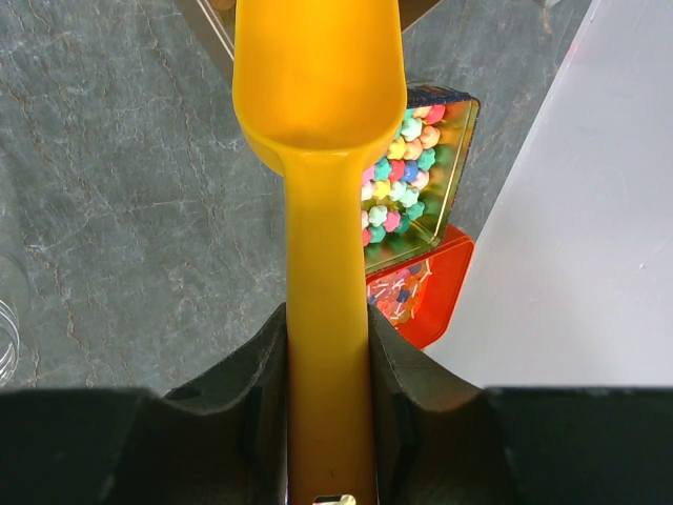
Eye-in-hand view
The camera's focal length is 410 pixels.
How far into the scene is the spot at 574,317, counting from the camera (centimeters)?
54.9 centimeters
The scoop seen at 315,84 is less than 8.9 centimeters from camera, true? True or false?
false
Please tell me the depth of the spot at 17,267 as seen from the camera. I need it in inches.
10.8 inches
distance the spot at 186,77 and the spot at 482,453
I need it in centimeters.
29.2 centimeters
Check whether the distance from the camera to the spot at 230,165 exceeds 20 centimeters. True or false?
true
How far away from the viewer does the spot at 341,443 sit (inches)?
3.9 inches
